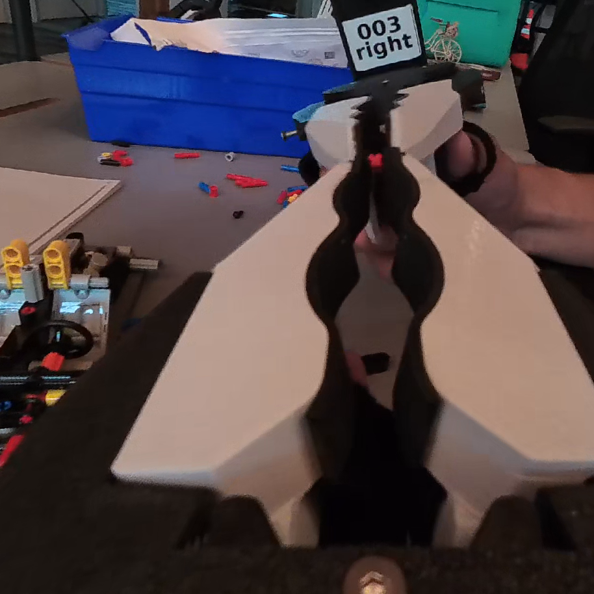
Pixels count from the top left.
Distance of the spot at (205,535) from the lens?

approximately 0.066 metres

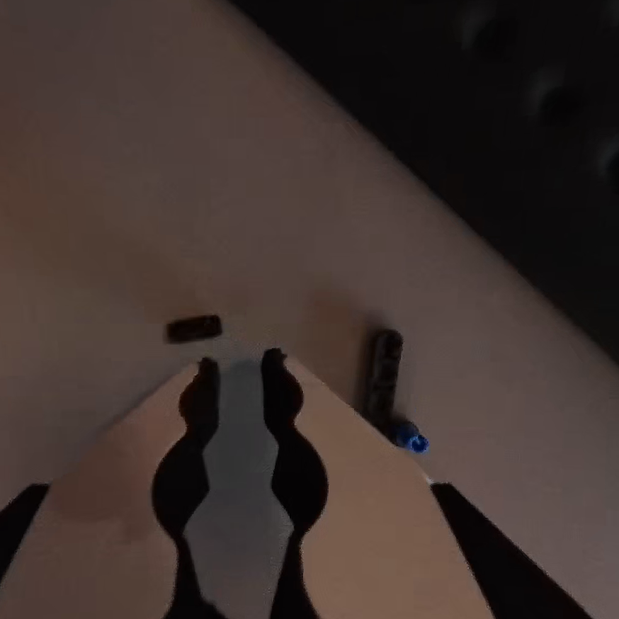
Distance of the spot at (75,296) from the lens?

approximately 0.163 metres

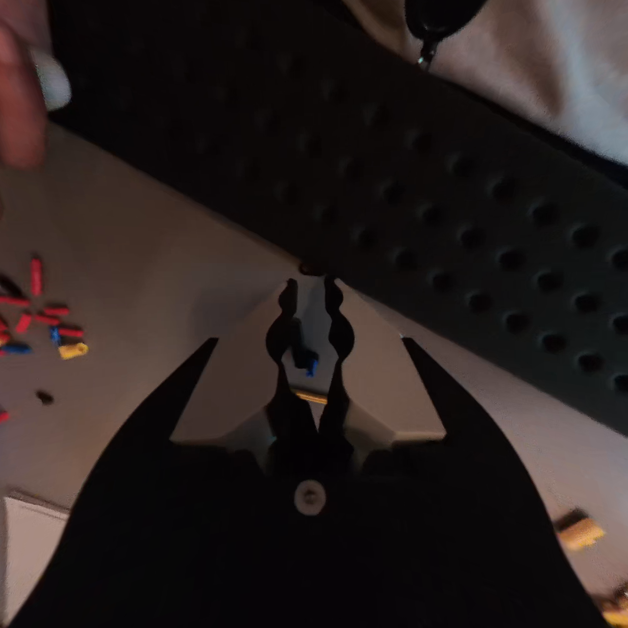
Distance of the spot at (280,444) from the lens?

approximately 0.170 metres

